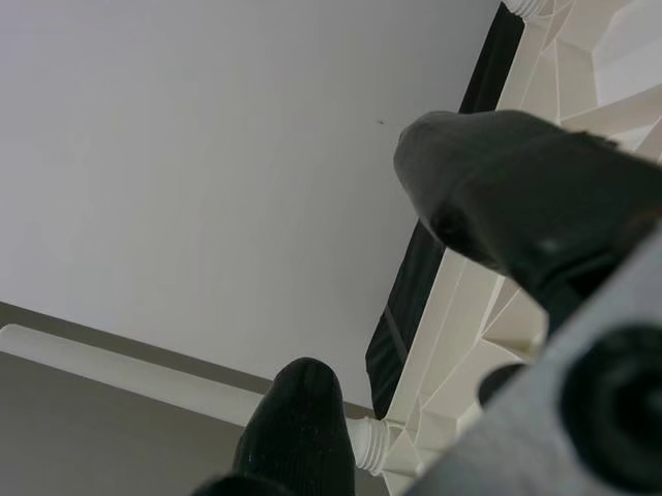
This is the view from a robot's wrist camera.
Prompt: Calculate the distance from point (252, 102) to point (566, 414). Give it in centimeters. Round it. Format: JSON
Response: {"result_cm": 56}

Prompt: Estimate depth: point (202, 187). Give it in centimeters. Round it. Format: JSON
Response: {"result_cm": 59}

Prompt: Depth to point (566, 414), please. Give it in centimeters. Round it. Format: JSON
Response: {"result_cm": 6}

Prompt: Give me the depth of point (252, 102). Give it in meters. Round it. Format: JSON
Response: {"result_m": 0.56}

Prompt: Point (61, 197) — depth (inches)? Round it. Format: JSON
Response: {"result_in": 23}

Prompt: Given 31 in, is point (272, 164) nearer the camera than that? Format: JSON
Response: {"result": true}

